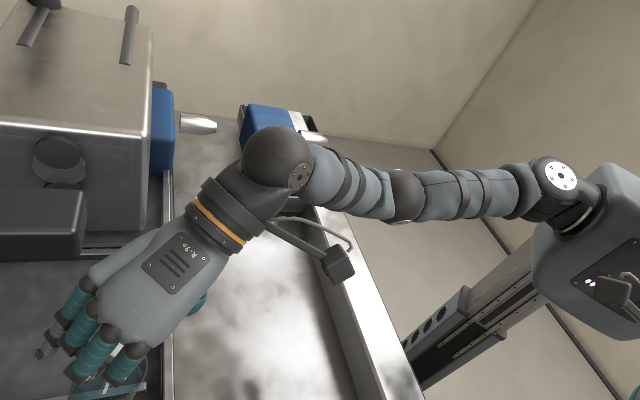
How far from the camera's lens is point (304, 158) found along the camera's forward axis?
11.75 inches

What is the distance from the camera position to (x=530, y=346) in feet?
7.024

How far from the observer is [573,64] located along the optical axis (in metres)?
2.419

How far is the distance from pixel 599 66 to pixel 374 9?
1.485 meters

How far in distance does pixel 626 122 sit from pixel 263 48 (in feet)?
7.483

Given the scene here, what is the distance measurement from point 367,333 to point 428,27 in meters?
2.493

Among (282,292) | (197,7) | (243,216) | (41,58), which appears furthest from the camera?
(197,7)

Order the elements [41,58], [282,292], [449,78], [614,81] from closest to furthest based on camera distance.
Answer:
1. [41,58]
2. [282,292]
3. [614,81]
4. [449,78]

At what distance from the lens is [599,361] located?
2214 mm

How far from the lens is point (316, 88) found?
2.675m

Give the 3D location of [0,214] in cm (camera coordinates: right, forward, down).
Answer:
(-38.6, 43.0, 1.8)

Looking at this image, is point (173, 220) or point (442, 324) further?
point (442, 324)

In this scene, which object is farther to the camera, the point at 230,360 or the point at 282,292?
the point at 282,292

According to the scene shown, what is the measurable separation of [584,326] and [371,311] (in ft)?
7.538

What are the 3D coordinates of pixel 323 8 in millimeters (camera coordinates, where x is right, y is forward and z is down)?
(22, 2262, -1215)

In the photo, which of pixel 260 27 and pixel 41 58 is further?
pixel 260 27

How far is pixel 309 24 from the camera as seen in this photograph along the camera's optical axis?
2311 mm

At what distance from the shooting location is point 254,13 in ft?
7.113

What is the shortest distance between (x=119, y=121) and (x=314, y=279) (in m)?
0.532

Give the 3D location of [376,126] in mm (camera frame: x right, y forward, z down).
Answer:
(495, 3127, -645)

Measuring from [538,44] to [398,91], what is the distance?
3.441ft

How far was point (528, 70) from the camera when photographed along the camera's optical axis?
270.4 cm

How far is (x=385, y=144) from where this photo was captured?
3.291 meters
